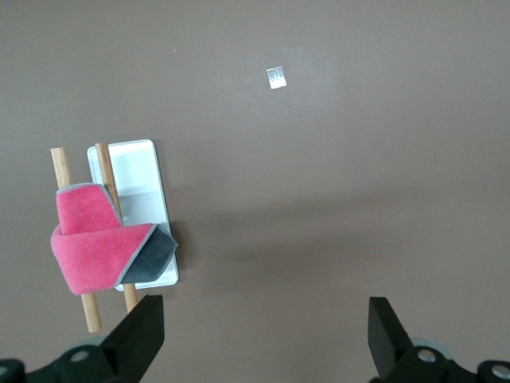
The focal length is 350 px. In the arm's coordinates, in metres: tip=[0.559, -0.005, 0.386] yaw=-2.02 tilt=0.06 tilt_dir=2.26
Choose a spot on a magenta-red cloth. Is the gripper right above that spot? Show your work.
Magenta-red cloth: at (94, 248)
Going straight down, the gripper lands at: (289, 175)
Error right in the image ≈ -0.244 m
Error up in the image ≈ -0.068 m
Image right, in the arm's axes = (cos(yaw), sin(yaw)) = (cos(-2.02), sin(-2.02)) = (-0.434, -0.901)
Image up, in the arm's axes = (-sin(yaw), cos(yaw)) = (0.901, -0.434)
Move = error right · image right + error up · image up = -0.244 · (-0.434, -0.901) + (-0.068) · (0.901, -0.434) = (0.045, 0.249) m
Goal = tip + move = (0.559, -0.005) + (0.045, 0.249) = (0.604, 0.244) m
Length of the move = √(0.045² + 0.249²) = 0.253 m
Lined up (within 0.02 m)? 0.253 ≥ 0.02, so no
